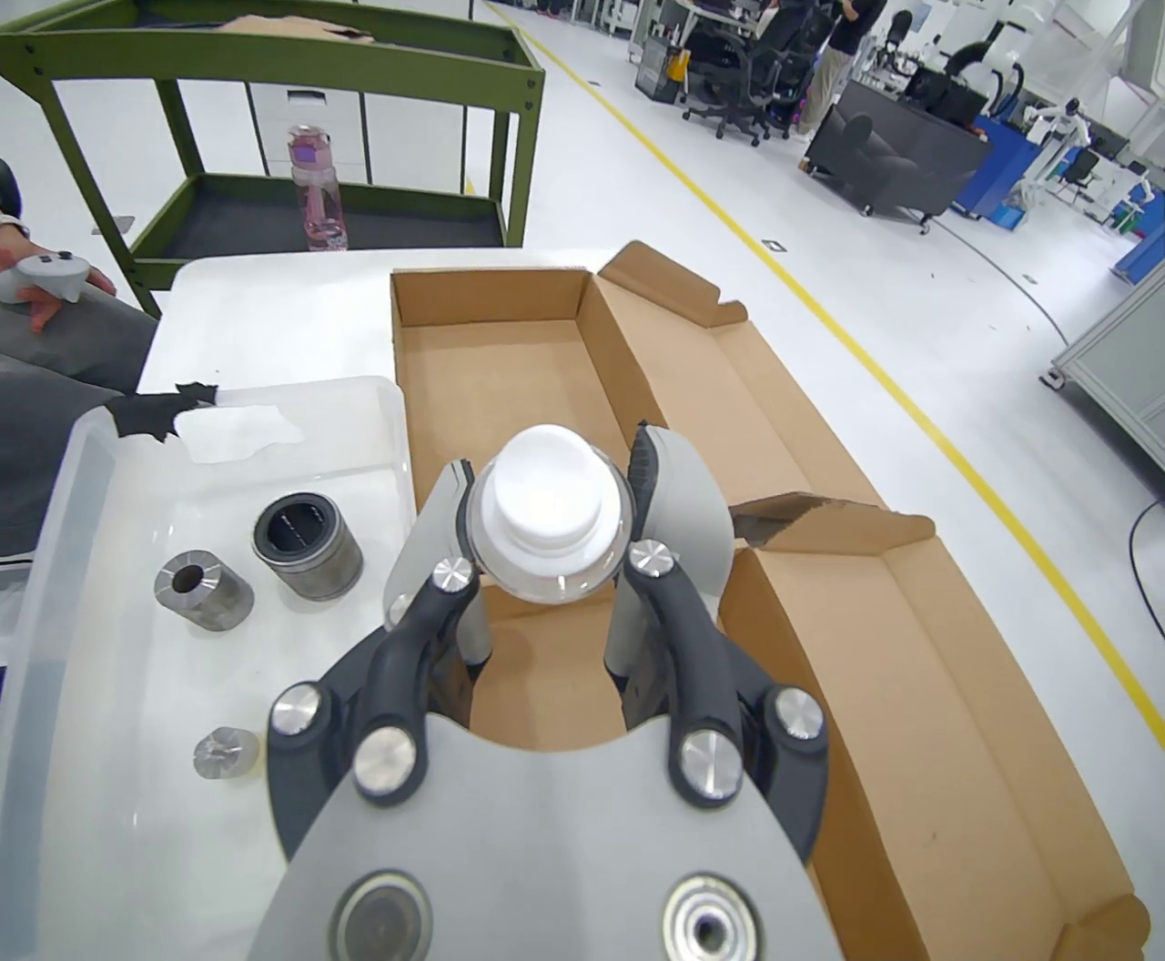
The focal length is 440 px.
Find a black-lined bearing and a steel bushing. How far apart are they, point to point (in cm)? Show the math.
Black-lined bearing: pixel (307, 552), depth ≈ 25.9 cm
Steel bushing: pixel (202, 592), depth ≈ 25.4 cm
Gap in the image plane ≈ 6.9 cm
Depth gap = 25.9 - 25.4 = 0.5 cm
Distance = √(gap in the image plane² + depth gap²) = √(6.9² + 0.5²) = 6.9 cm
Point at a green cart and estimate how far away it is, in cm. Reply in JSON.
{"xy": [275, 54], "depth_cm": 49.6}
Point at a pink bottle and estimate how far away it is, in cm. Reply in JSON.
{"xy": [315, 190], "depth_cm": 74.6}
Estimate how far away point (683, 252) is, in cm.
197.1
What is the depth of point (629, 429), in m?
0.43
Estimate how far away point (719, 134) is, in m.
3.15
